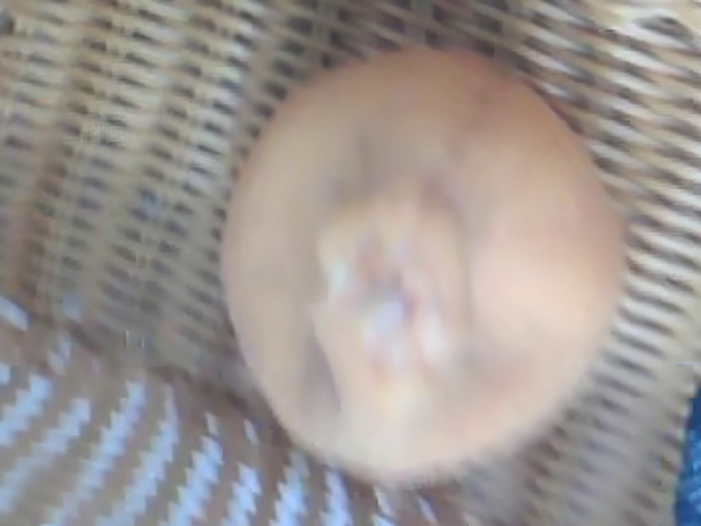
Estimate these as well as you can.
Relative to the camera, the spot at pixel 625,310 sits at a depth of 232 mm.
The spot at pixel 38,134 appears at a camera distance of 245 mm.
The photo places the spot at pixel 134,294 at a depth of 251 mm.
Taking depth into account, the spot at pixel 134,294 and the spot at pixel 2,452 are 47 mm apart.
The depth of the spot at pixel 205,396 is 255 mm.
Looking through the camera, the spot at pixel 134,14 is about 235 mm away.
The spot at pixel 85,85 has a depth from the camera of 241 mm.
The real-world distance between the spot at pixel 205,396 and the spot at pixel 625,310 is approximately 103 mm.
